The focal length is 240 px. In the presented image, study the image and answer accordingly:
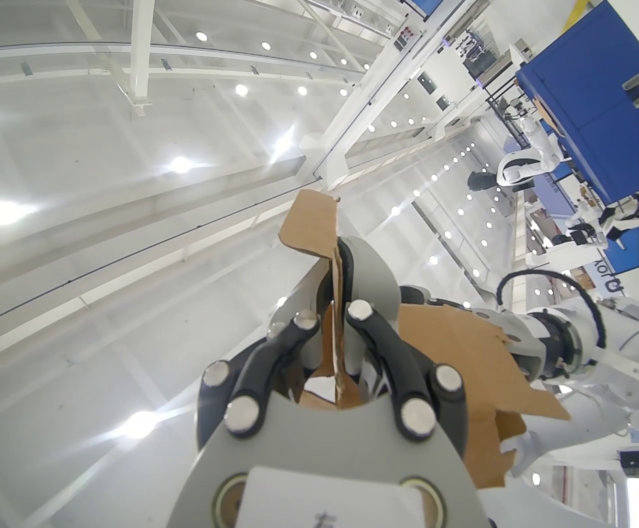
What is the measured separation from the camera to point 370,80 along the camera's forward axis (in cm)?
449.6

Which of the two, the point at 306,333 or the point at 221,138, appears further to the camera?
the point at 221,138

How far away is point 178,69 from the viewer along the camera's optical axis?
3593 millimetres

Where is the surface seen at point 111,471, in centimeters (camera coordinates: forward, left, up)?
(265.5, 287.0, -287.9)

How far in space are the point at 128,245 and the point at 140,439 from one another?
2687 millimetres

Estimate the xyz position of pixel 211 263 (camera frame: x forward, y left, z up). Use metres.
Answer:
(4.109, 2.053, -0.219)

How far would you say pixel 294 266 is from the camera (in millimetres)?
4597

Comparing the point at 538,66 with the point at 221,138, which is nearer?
the point at 538,66

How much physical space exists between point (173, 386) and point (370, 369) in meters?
4.362

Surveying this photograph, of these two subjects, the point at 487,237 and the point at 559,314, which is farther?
the point at 487,237

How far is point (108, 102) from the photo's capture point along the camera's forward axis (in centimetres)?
313.7

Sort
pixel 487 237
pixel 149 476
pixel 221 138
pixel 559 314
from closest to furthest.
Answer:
pixel 559 314
pixel 149 476
pixel 221 138
pixel 487 237

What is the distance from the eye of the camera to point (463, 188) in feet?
22.699

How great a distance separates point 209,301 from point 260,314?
86.7 cm

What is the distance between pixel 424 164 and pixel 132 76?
6746mm

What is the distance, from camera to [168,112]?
3646mm

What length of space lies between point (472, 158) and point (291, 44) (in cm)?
590.1

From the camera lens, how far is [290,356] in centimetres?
8.0

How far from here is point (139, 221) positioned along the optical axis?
3436 mm

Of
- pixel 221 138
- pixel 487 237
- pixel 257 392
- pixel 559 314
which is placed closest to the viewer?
pixel 257 392

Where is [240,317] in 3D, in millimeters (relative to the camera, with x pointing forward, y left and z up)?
(3940, 1466, -1104)

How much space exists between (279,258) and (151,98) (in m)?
3.341

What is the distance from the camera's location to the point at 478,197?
695.0 centimetres
